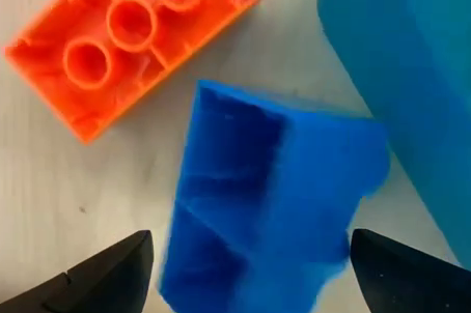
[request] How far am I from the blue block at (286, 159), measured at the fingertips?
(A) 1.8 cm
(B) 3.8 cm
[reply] (B) 3.8 cm
